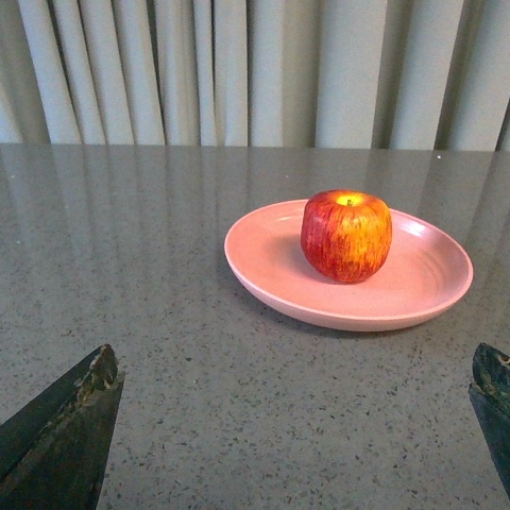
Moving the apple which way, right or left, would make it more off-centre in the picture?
right
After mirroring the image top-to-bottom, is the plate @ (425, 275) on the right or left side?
right
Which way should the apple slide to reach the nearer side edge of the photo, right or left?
right
